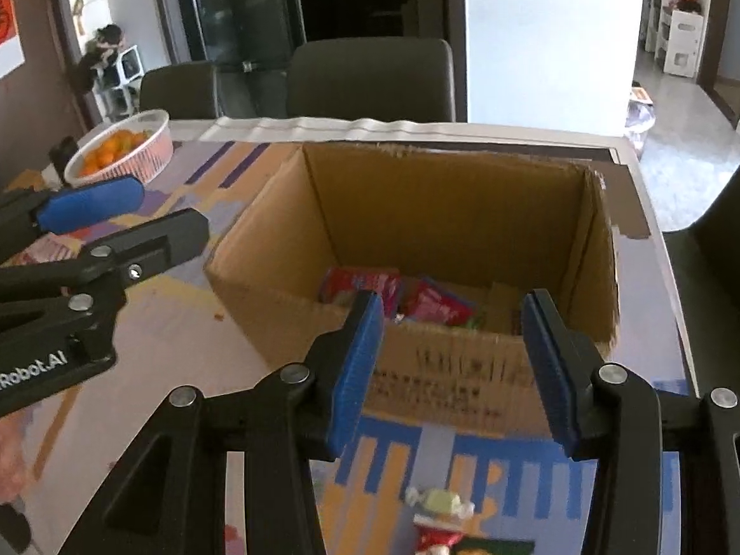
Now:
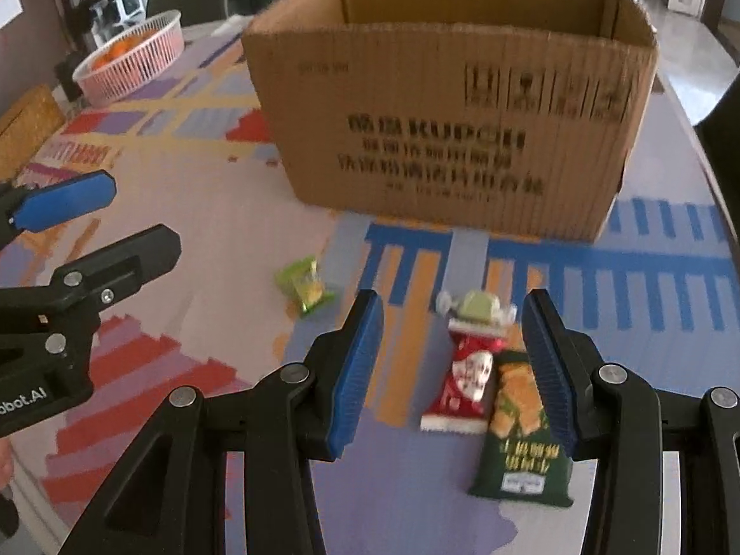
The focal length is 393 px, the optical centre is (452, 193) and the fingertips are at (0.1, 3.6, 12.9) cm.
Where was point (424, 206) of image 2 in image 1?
[395, 404]
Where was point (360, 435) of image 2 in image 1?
out of view
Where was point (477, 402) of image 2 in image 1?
out of view
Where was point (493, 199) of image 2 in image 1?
[456, 413]
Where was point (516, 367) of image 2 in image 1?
[470, 554]
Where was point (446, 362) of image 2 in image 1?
[410, 548]
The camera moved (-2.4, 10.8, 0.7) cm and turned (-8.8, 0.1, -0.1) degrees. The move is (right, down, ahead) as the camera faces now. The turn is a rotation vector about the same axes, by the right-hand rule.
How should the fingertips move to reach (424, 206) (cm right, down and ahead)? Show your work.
Same point in image 1: (395, 404)
Lens distortion: too large to triangulate
Estimated depth ≈ 27.0 cm
Right of the camera = (x − centre x) × depth ÷ focal length = (424 − 452) × 27.0 ÷ 393 = -1.9 cm
Down from the camera = (y − centre y) × depth ÷ focal length = (206 − 193) × 27.0 ÷ 393 = 0.9 cm
From the fingertips = (right, down, depth) − fingertips = (-1.9, 0.9, 27.0) − (0.1, 3.6, 12.9) = (-2.0, -2.7, 14.1) cm
Between the fingers? no
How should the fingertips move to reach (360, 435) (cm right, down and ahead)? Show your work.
Same point in image 1: out of view, so can't triangulate
Estimated depth ≈ 18.1 cm
Right of the camera ≈ -5.1 cm
Down from the camera ≈ 13.2 cm
From the fingertips = (right, down, depth) − fingertips = (-5.1, 13.2, 18.1) − (0.1, 3.6, 12.9) = (-5.2, 9.6, 5.2) cm
Between the fingers? no
